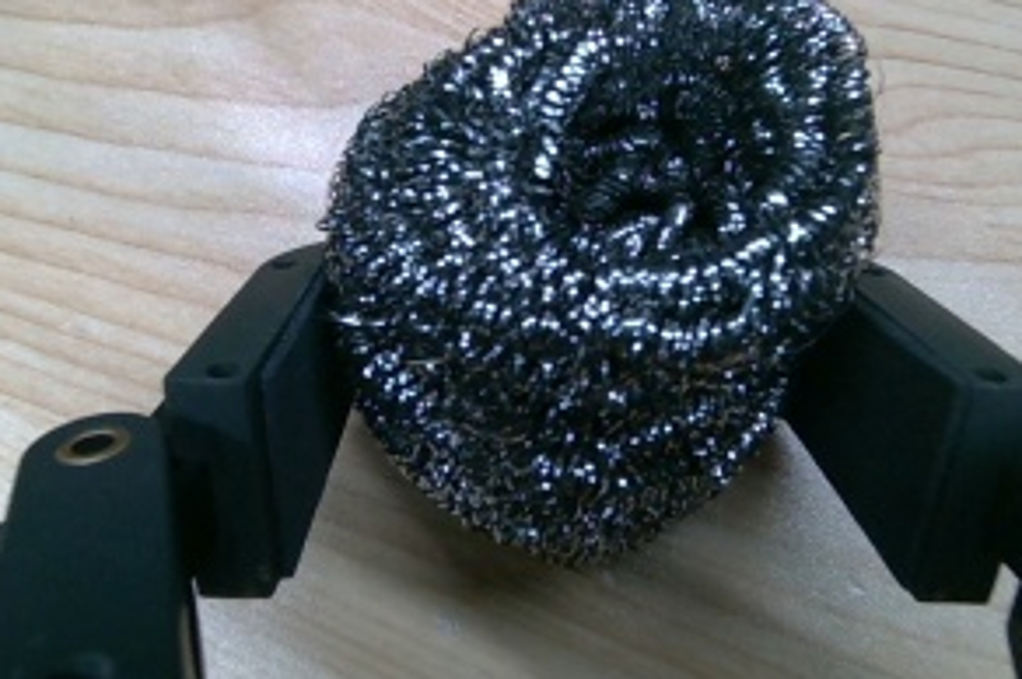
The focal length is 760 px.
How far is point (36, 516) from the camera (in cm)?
5.5
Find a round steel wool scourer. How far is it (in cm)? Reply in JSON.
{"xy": [617, 369], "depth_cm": 6.4}
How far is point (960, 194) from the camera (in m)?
0.125
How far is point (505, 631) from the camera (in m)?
0.101
